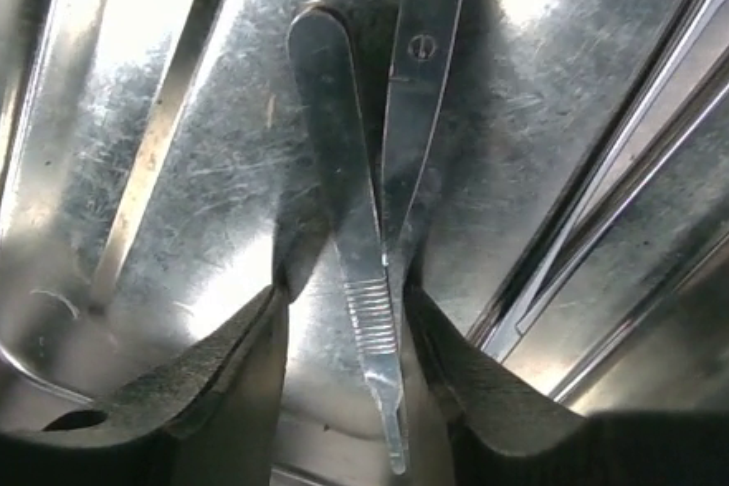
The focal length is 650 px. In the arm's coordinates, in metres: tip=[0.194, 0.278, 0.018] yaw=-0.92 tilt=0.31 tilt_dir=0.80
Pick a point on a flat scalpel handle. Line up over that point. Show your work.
Flat scalpel handle: at (343, 159)
Going straight down, the gripper lands at: (343, 297)
Gap right in the image ~ 0.001 m
Gap up in the image ~ 0.037 m
Image right, in the arm's axes = (cos(yaw), sin(yaw)) = (cos(-0.92), sin(-0.92)) = (0.606, -0.796)
Image up, in the arm's axes = (-sin(yaw), cos(yaw)) = (0.796, 0.606)
Move = gap right * image right + gap up * image up = 0.001 * (0.606, -0.796) + 0.037 * (0.796, 0.606) = (0.030, 0.022) m
Goal = tip + move = (0.194, 0.278) + (0.030, 0.022) = (0.224, 0.300) m
Length of the move = sqrt(0.030**2 + 0.022**2) = 0.037 m
Already lined up (within 0.02 m)? 0.037 >= 0.02, so no
